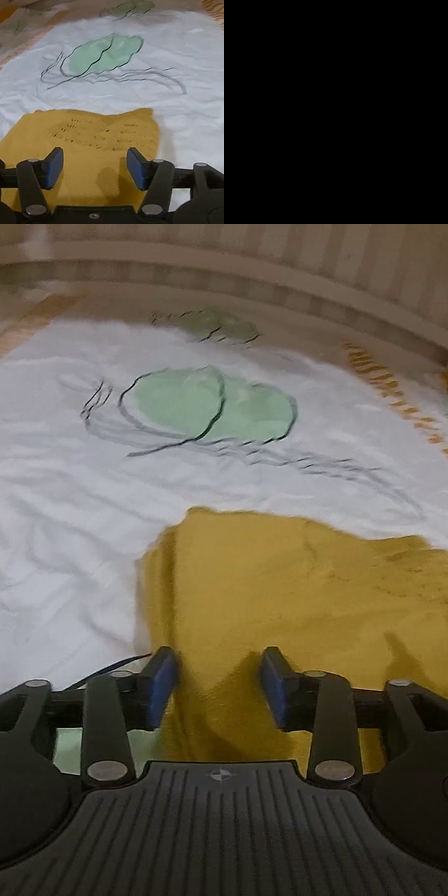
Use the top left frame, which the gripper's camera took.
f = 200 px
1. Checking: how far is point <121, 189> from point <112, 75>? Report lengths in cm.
27.8
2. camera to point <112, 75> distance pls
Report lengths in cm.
39.9
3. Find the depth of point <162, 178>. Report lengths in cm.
8.0
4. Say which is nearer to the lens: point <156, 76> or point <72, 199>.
point <72, 199>
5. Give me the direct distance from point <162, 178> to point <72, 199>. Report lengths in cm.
10.9
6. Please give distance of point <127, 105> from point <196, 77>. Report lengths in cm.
13.9
